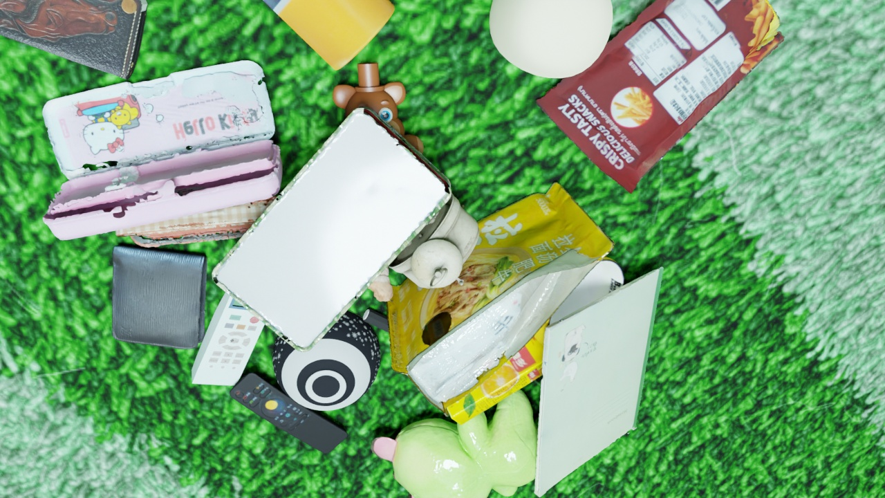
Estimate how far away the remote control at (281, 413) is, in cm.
73.7
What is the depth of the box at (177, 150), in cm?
57.4
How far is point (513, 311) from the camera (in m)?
0.58
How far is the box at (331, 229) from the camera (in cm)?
56.6
